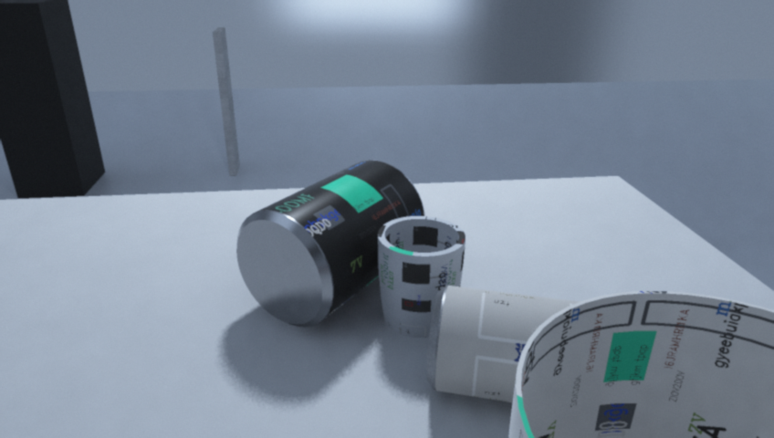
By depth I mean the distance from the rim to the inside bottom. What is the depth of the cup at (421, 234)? Approximately 55 mm.
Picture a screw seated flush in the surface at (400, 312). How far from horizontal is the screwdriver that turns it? Approximately 6°.
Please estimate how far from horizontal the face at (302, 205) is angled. Approximately 7°.
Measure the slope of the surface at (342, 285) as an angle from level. Approximately 87°.
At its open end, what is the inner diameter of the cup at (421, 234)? Approximately 43 mm.
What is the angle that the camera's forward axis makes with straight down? Approximately 64°.
